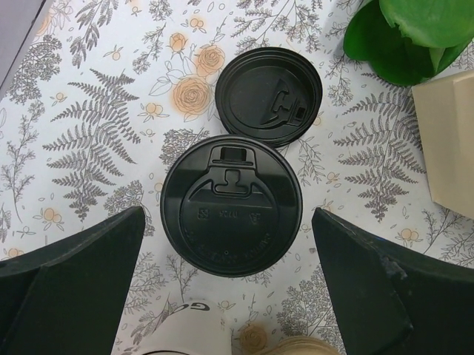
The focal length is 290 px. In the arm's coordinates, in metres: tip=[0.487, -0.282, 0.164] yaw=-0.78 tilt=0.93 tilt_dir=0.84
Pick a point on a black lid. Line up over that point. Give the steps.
Black lid: pixel (231, 206)
Going straight down, the gripper lands at: (231, 212)
Error right in the image ≈ 0.000 m
Error up in the image ≈ 0.004 m
Image right, in the arm's axes = (cos(yaw), sin(yaw)) = (cos(-0.78), sin(-0.78)) = (0.711, -0.703)
Image up, in the arm's axes = (-sin(yaw), cos(yaw)) = (0.703, 0.711)
Move = error right × image right + error up × image up = 0.000 × (0.711, -0.703) + 0.004 × (0.703, 0.711) = (0.003, 0.003) m
New position = tip + move = (0.487, -0.282) + (0.003, 0.003) = (0.490, -0.279) m
Distance to move = √(0.003² + 0.003²) = 0.004 m
Lined up already (within 0.02 m)? 0.004 < 0.02, so yes
